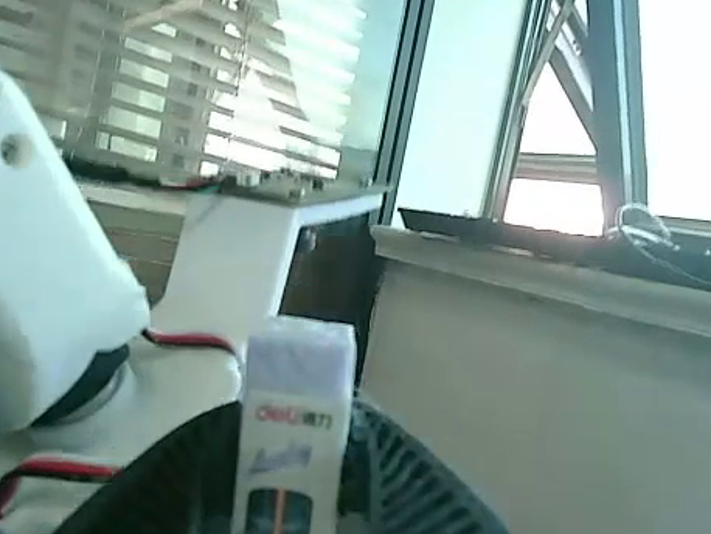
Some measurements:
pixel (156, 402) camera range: 14 centimetres
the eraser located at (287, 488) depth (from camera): 11 centimetres
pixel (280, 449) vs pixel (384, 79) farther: pixel (384, 79)
